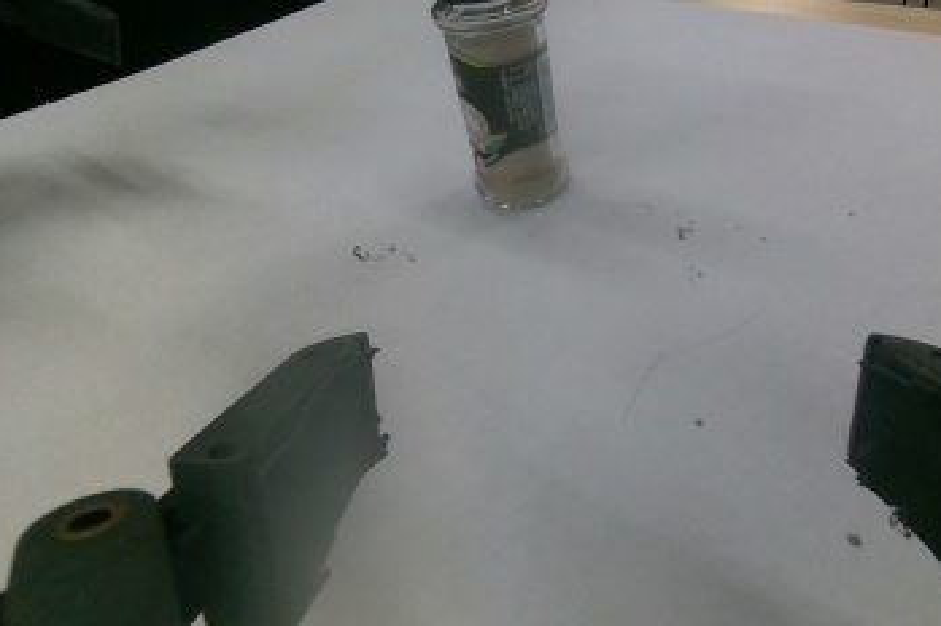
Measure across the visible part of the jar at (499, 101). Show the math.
True size ≈ 3.4 cm
Endpoints: (462, 106), (551, 96)
Size in pixels = √((551 - 462)² + (106 - 96)²) = 90 px
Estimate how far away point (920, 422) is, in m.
0.078
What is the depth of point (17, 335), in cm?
23.0
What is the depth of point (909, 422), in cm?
8.0
